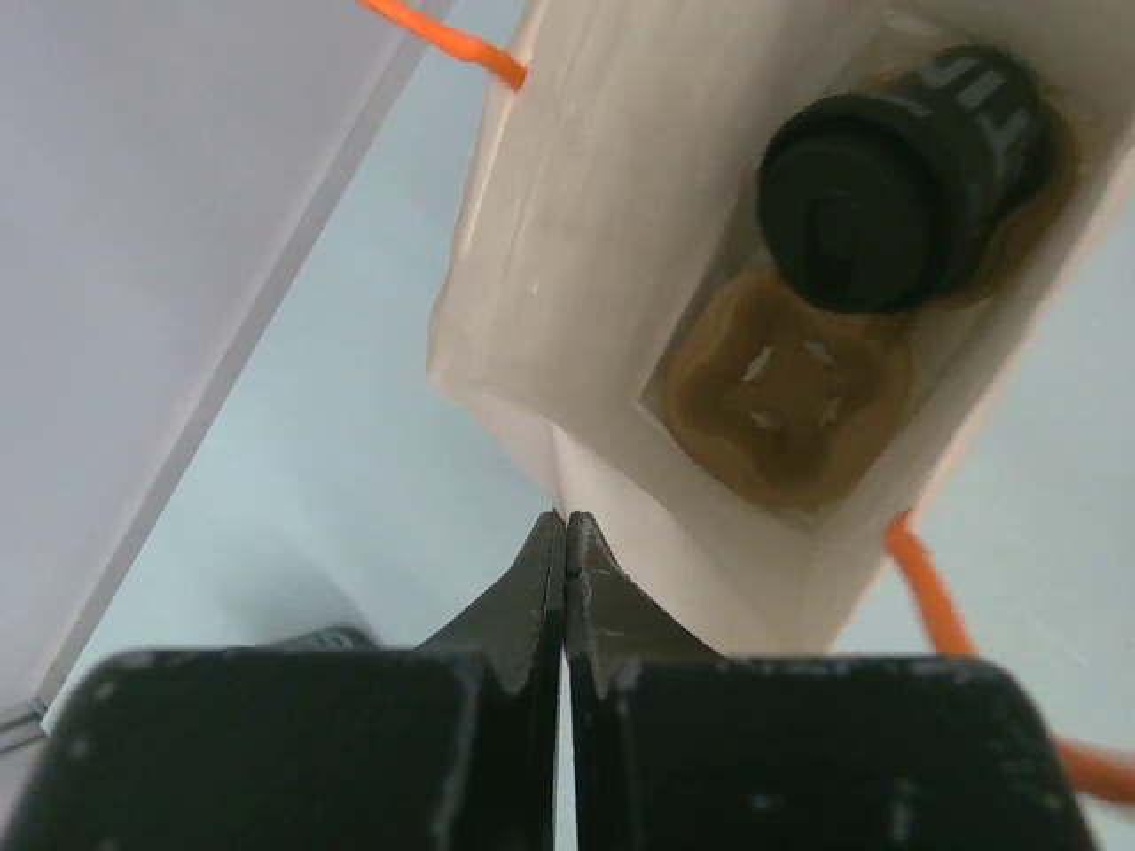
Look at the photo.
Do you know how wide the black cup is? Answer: 8.0 centimeters
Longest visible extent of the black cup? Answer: 11.8 centimeters
